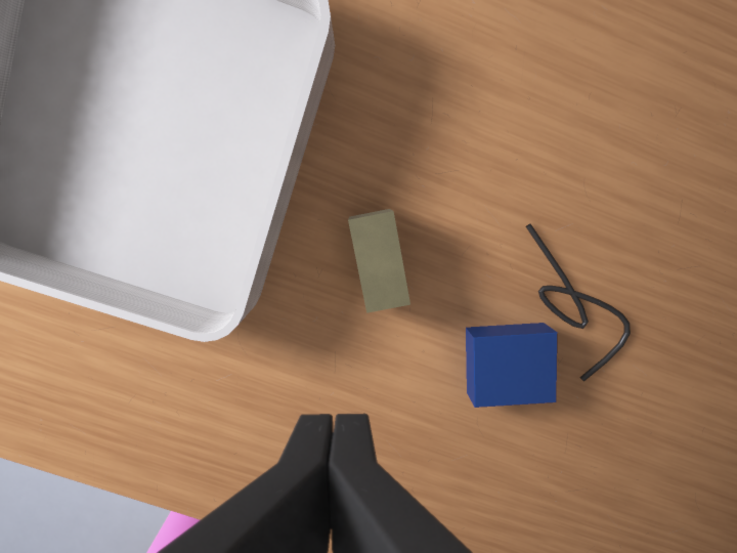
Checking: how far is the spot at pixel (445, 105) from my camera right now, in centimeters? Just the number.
43.0
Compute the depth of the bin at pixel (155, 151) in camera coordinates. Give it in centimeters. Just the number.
42.9
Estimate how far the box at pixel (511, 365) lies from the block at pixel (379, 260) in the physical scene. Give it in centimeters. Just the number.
16.3
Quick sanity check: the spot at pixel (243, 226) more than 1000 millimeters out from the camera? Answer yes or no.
No.
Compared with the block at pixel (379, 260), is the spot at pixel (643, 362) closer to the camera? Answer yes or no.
No.
